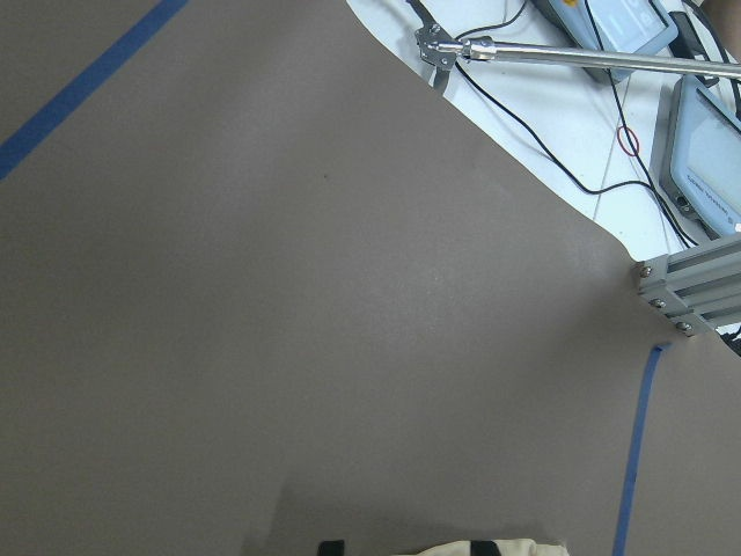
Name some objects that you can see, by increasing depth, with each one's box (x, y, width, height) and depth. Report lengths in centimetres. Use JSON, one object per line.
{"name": "metal clamp", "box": [406, 0, 50, 93], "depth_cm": 52.0}
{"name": "metal rod", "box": [430, 38, 311, 42], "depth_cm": 53.7}
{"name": "gray tablet device", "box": [660, 75, 81, 161], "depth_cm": 69.5}

